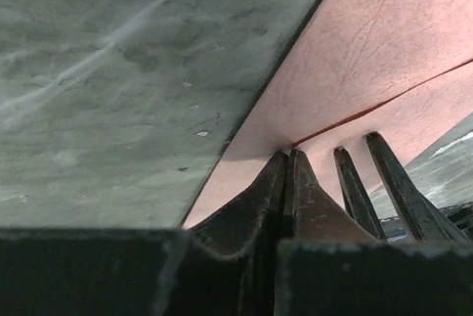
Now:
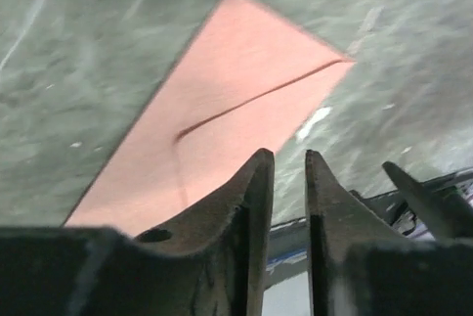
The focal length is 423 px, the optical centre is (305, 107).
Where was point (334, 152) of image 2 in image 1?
[447, 170]
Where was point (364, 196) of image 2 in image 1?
[430, 207]
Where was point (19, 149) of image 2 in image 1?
[123, 130]
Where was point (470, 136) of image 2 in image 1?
out of view
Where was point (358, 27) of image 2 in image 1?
out of view
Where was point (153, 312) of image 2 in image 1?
on the gripper
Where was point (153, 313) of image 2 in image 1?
on the gripper
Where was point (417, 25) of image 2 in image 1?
out of view
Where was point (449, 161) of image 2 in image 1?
out of view
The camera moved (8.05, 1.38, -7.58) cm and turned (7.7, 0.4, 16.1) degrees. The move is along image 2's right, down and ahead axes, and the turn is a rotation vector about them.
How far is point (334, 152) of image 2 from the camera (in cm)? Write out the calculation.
Same point in image 1: (447, 170)
Lens distortion: small
Corrected for the turn = (447, 170) rotated by (-7.7, -0.4, -16.1) degrees = (467, 186)
Parallax in x = 467 - 334 = 133 px
Pixels from centre = 467 - 305 = 162 px
Depth = (focal length × move right - pixels from centre × move ahead) / parallax = (423 × 8.05 - 162 × (-7.58)) / 133 = (3405.15 - (-1227.96)) / 133 = 4633.11 / 133 = 34.8 cm
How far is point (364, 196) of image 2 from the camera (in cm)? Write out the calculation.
Same point in image 1: (430, 207)
Lens distortion: small
Corrected for the turn = (430, 207) rotated by (-7.7, -0.4, -16.1) degrees = (463, 228)
Parallax in x = 463 - 364 = 99 px
Pixels from centre = 463 - 305 = 158 px
Depth = (focal length × move right - pixels from centre × move ahead) / parallax = (423 × 8.05 - 158 × (-7.58)) / 99 = (3405.15 - (-1197.64)) / 99 = 4602.79 / 99 = 46.5 cm
